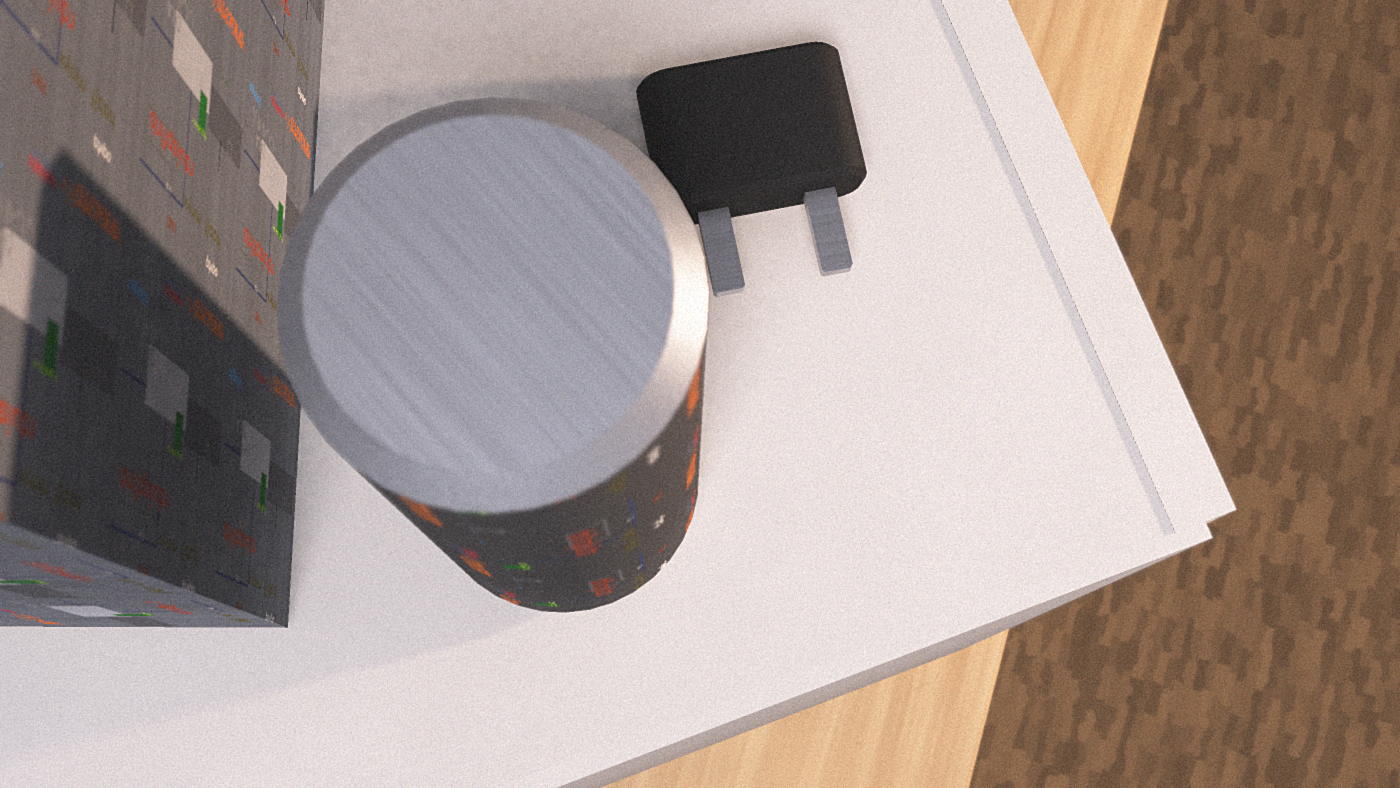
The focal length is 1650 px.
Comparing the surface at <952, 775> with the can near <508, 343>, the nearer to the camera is the can near <508, 343>.
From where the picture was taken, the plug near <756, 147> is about 32.9 cm away.
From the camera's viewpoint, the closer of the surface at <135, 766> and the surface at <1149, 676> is the surface at <135, 766>.
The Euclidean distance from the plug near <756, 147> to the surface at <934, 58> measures 5.0 cm.
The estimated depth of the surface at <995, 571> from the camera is 32.7 cm.
